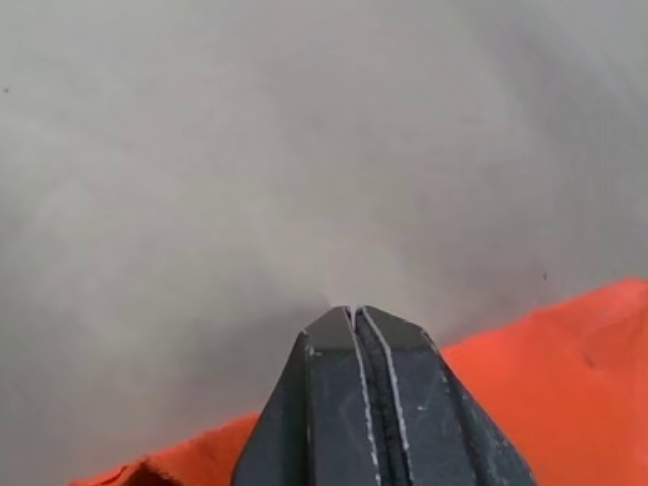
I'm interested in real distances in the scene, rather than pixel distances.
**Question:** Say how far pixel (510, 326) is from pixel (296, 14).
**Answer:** 0.072 m.

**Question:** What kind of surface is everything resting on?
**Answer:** It is a plain, pale grey surface with a few small dark specks.

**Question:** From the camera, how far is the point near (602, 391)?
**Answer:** 0.115 m.

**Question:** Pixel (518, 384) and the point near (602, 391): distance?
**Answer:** 0.017 m.

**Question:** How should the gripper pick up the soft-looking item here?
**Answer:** Pinch a raised fold or edge gently between the fingertips and lift slowly.

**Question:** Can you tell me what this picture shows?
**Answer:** A dark gripper with its fingers nearly closed is in front of a bright orange, fabric-like item lying on a plain grey surface.

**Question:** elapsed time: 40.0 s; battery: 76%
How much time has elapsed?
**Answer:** 40.0 s

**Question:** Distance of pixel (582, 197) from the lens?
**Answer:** 0.153 m.

